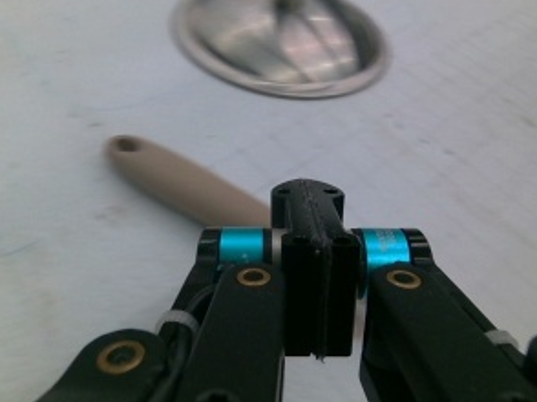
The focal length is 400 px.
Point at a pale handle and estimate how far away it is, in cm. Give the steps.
Location: (163, 172)
Edges: (175, 207), (198, 165)
Apparent size = sqrt((198 - 175)**2 + (207 - 165)**2) = 48 px
Physical size ~ 2.1 cm
Distance = focal length * physical size / apparent size = 400 * 2.1 / 48 = 17.5 cm
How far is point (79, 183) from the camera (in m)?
0.17
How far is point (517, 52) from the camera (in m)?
0.30
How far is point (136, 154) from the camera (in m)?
0.17
